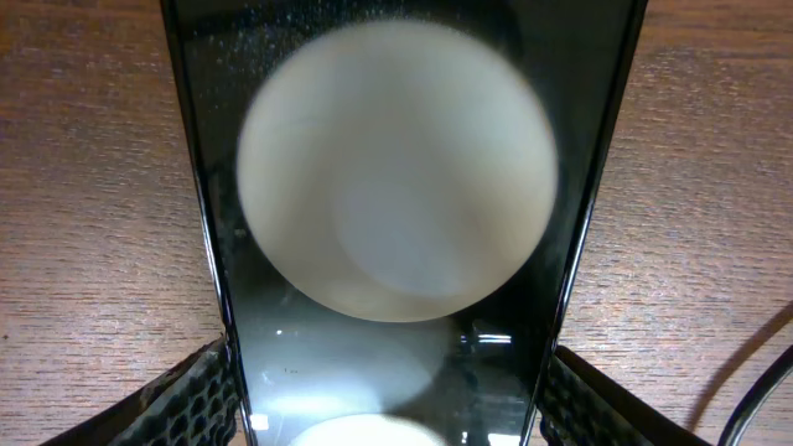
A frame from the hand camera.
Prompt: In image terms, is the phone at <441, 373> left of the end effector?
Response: no

